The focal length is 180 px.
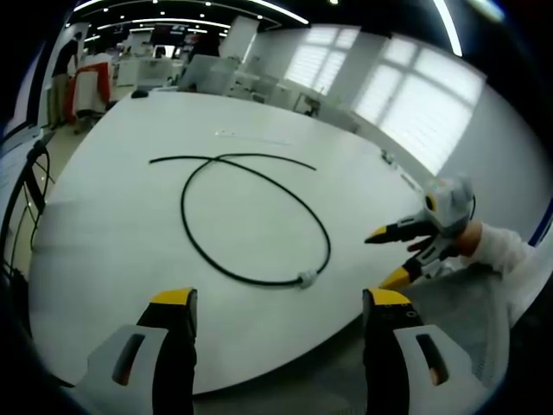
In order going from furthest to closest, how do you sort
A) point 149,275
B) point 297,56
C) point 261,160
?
point 297,56 → point 261,160 → point 149,275

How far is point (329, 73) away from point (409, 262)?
346.4 cm

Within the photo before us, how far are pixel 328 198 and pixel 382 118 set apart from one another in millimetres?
2366

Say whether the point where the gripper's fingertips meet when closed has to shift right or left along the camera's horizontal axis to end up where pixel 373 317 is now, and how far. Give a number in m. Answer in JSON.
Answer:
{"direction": "right", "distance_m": 0.044}

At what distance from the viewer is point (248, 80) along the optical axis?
2.827m

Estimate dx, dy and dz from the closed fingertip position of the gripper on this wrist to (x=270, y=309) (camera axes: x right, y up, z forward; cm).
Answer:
(-1.5, -7.8, 10.7)

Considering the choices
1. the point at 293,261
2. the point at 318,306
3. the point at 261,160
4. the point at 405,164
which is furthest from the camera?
the point at 405,164

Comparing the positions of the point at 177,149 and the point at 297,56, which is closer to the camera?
the point at 177,149

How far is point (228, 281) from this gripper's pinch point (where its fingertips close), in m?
0.141

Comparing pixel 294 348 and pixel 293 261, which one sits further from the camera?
pixel 293 261

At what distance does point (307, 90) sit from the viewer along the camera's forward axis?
2997mm

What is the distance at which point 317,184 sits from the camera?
517 mm

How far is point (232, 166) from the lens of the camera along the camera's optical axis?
1.386ft

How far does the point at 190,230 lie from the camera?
10.26 inches

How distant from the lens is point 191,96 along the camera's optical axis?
0.764 m

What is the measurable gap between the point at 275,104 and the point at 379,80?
181.7 cm

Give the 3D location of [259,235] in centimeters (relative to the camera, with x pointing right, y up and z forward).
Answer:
(-3.2, -4.6, 30.9)

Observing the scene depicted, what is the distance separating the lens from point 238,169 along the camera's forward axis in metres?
0.422

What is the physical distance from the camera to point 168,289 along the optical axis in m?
0.185

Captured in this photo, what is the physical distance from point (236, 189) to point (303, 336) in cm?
29.7

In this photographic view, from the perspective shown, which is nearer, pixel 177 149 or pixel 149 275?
pixel 149 275

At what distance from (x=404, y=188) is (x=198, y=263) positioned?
1282 mm

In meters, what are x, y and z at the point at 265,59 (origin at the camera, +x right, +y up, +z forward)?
(-0.349, 4.136, 3.799)

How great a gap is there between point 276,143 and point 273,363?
0.635m

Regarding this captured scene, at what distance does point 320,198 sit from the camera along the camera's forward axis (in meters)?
0.470

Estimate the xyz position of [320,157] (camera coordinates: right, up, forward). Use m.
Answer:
(0.165, 0.202, 0.692)

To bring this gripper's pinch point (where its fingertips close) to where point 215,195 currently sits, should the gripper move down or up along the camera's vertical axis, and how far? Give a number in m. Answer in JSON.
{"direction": "up", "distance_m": 0.083}
